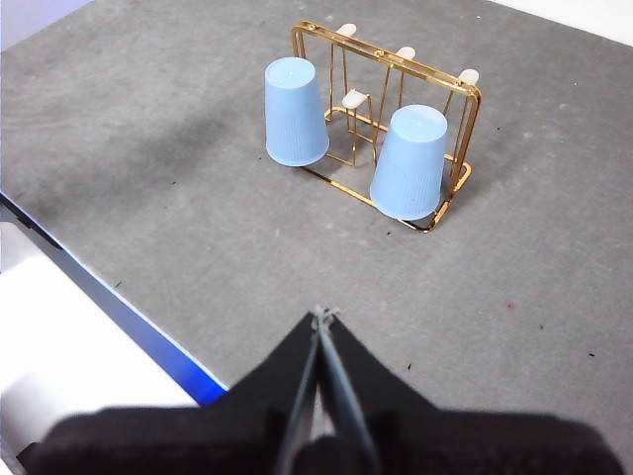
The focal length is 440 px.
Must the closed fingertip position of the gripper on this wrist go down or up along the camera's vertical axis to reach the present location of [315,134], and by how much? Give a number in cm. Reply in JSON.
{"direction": "up", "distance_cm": 14.2}

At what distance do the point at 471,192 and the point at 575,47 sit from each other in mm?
349

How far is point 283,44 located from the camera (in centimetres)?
75.5

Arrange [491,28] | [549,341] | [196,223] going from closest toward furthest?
[549,341]
[196,223]
[491,28]

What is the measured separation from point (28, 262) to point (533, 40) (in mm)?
803

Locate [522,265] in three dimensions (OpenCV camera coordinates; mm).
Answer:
(227, 34, 514)

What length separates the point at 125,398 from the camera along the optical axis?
45.7cm

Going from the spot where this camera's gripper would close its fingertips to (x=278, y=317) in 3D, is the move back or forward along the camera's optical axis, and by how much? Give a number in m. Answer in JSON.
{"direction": "forward", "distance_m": 0.362}

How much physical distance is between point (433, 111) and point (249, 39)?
448 millimetres

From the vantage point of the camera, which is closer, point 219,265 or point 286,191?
point 219,265

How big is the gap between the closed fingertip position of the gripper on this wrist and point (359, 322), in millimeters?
364

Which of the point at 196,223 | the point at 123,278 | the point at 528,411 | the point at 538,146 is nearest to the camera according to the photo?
the point at 528,411

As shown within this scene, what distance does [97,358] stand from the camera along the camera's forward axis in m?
0.480

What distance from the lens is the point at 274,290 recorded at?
1.684 feet

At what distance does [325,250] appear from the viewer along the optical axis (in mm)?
538

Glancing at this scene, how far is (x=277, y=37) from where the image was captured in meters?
0.766

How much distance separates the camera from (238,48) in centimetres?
75.4

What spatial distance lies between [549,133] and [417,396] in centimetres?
63.2

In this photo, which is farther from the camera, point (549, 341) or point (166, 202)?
point (166, 202)

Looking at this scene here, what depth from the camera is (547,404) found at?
17.08 inches

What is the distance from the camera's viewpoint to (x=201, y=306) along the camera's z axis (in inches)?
19.96

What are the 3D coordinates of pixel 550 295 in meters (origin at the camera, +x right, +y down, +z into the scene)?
(0.248, 0.065, 0.493)

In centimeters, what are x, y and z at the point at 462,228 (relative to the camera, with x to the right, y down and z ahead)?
(16.8, -1.0, 54.5)

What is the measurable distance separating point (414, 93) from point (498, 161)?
17.1 centimetres

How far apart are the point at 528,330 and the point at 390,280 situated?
15.3 centimetres

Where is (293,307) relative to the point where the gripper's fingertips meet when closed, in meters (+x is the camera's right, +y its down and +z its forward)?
(-0.035, 0.055, 0.367)

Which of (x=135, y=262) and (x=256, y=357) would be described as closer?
(x=256, y=357)
